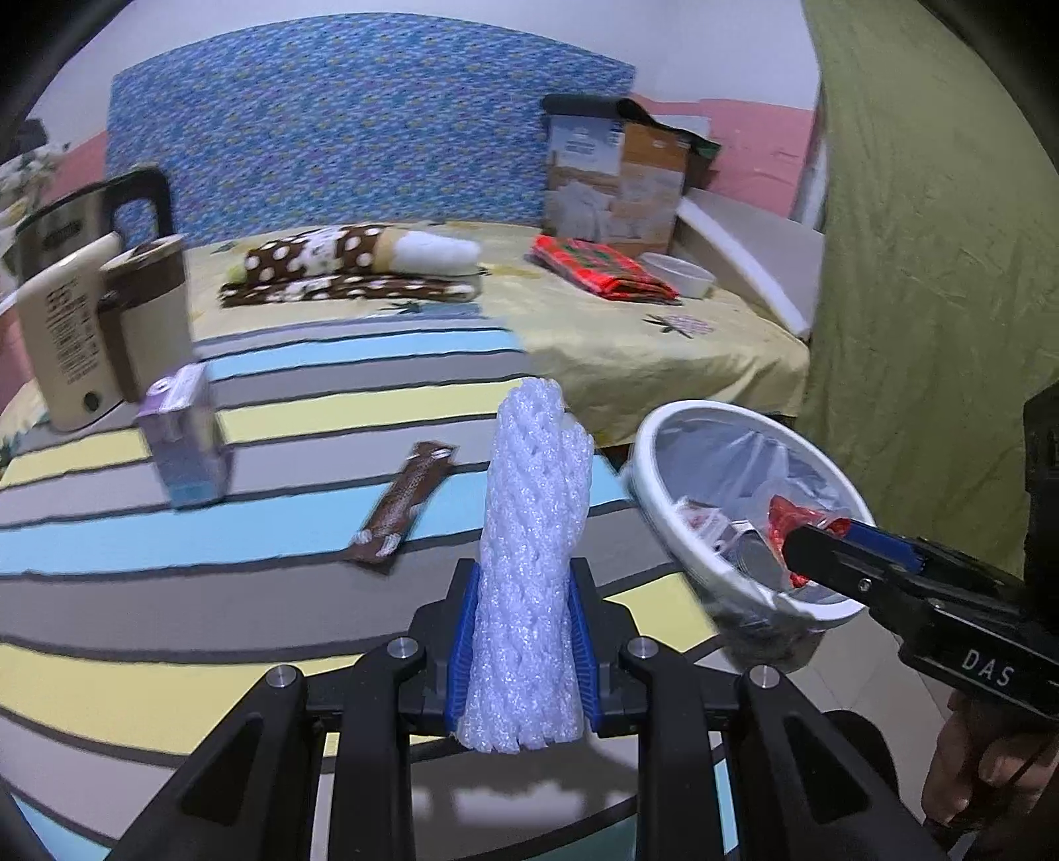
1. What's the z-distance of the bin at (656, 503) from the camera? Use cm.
24.6 centimetres.
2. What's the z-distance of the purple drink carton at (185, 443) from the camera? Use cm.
16.1 centimetres.
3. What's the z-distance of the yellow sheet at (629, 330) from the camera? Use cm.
69.0 centimetres.
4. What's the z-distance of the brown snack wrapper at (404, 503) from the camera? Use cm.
21.2 centimetres.
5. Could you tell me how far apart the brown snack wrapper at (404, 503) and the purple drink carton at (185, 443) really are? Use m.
0.130 metres.
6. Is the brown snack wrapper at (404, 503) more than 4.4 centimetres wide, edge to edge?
No.
